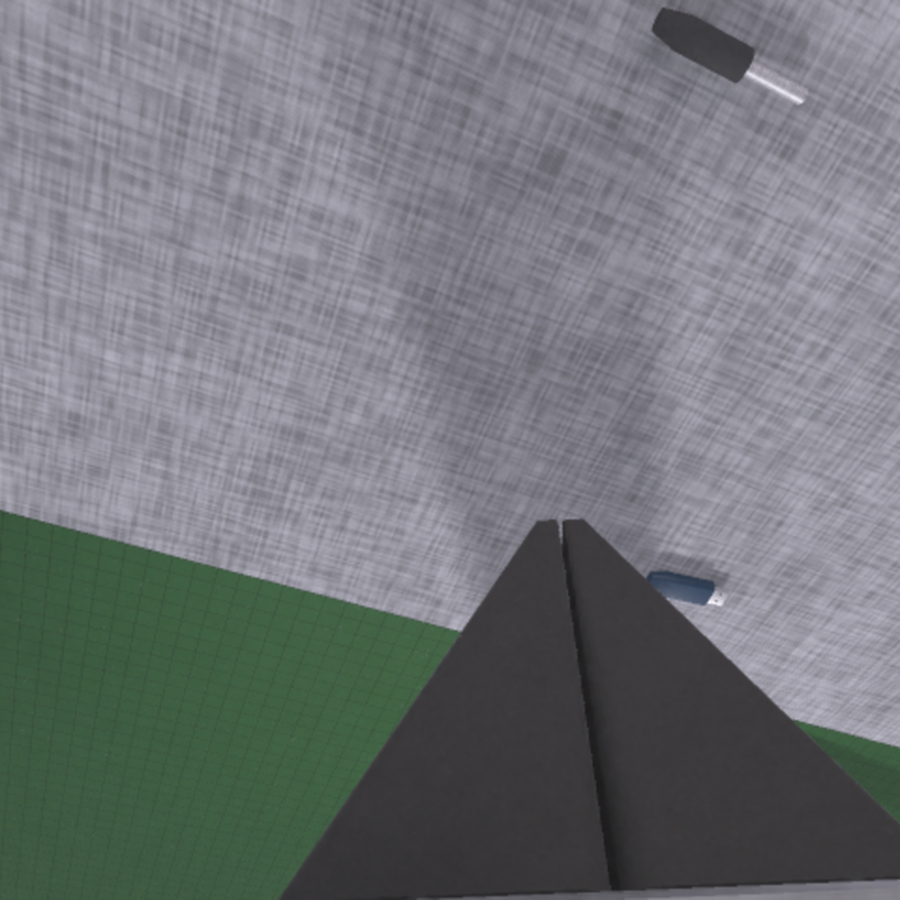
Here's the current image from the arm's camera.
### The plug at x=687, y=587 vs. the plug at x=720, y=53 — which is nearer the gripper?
the plug at x=720, y=53

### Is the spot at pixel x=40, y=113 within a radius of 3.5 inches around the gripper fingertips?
no

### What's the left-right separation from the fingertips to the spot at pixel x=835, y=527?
right 4.5 inches

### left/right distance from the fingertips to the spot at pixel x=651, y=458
right 1.7 inches

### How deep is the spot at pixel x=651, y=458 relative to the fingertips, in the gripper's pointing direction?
4.4 inches

